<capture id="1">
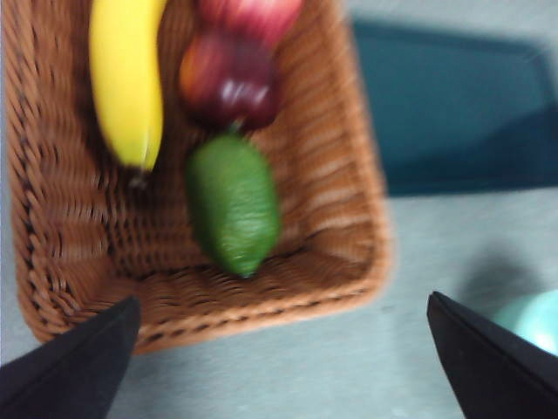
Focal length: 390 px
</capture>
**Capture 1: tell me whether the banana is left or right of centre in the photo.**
left

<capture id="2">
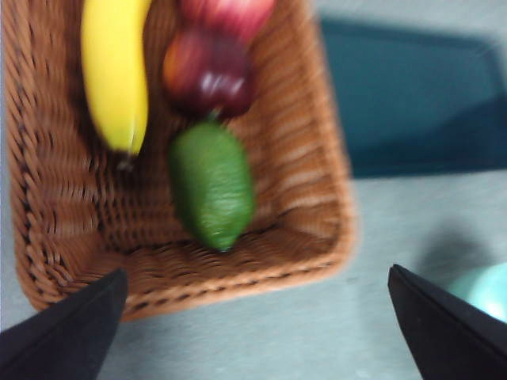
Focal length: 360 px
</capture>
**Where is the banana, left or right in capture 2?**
left

